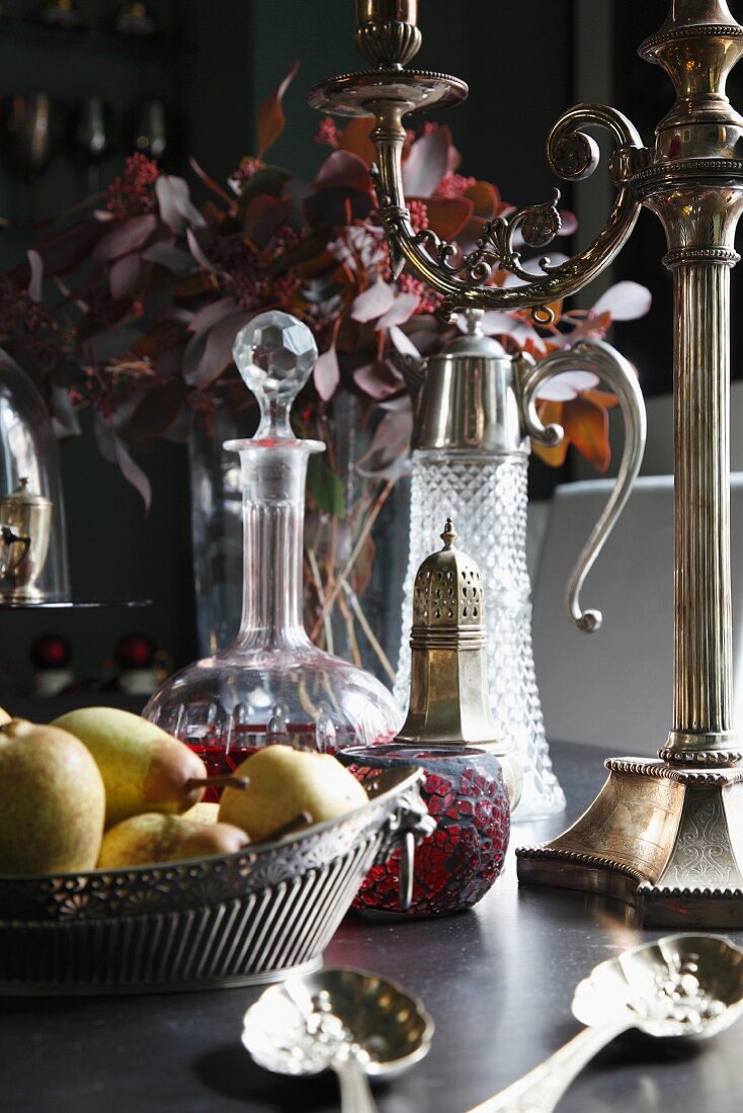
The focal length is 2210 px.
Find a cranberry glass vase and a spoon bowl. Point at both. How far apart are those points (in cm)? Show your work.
Cranberry glass vase: at (455, 834), depth ≈ 95.1 cm
Spoon bowl: at (339, 1028), depth ≈ 79.3 cm
Offset in the image plane ≈ 6.9 cm
Depth offset = 95.1 - 79.3 = 15.8 cm
Distance = sqrt(offset in the image plane^2 + depth offset^2) = sqrt(6.9^2 + 15.8^2) = 17.2 cm
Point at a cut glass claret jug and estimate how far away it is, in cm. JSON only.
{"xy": [494, 510], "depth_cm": 128.2}
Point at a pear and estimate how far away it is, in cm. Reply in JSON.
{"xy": [137, 763], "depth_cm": 89.0}
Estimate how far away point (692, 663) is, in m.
0.99
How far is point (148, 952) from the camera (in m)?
0.83
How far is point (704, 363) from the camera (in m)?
1.00
